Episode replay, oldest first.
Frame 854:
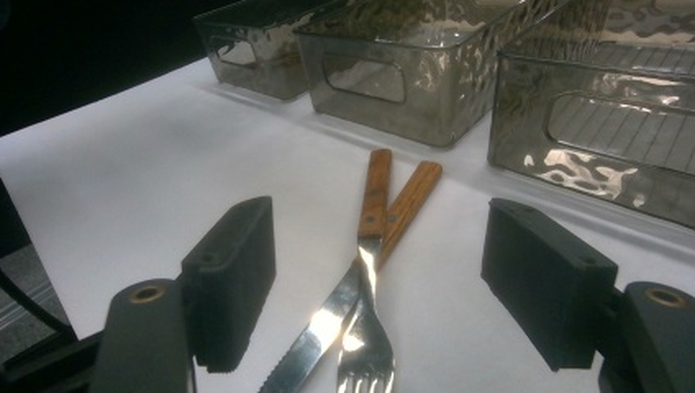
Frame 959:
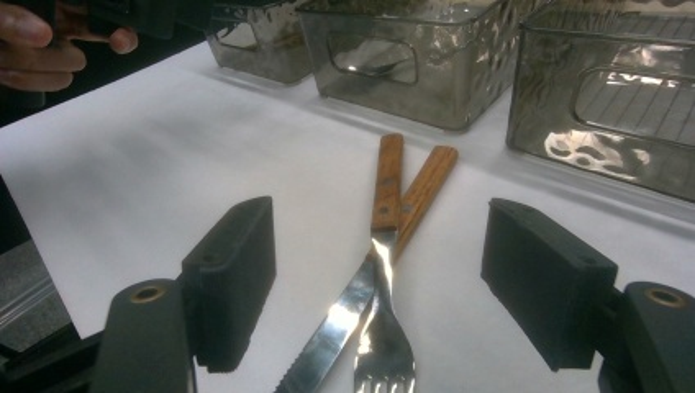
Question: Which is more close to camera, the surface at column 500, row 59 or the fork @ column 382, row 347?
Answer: The fork @ column 382, row 347 is closer.

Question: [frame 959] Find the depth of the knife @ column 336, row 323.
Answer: 15.8 centimetres or so.

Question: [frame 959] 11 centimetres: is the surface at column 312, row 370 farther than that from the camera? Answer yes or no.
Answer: Yes

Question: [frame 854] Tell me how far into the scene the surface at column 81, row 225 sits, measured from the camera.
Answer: Close to 26.4 centimetres.

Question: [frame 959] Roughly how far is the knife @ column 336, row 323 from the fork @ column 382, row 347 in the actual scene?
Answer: That's roughly 2.3 centimetres.

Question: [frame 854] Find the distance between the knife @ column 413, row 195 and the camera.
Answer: About 22.0 centimetres.

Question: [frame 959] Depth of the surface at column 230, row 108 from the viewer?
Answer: The depth is 34.8 centimetres.

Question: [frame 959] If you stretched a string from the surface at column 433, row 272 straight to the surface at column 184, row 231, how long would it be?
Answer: About 15.6 centimetres.

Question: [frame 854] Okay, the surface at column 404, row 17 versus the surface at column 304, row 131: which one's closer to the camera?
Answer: That's the surface at column 304, row 131.

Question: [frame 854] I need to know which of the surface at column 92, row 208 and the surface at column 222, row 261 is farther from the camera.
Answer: The surface at column 92, row 208, it's more distant.

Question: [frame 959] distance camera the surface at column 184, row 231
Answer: Estimated at 22.7 centimetres.

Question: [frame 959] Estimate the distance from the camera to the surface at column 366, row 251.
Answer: The surface at column 366, row 251 sits about 19.1 centimetres away.

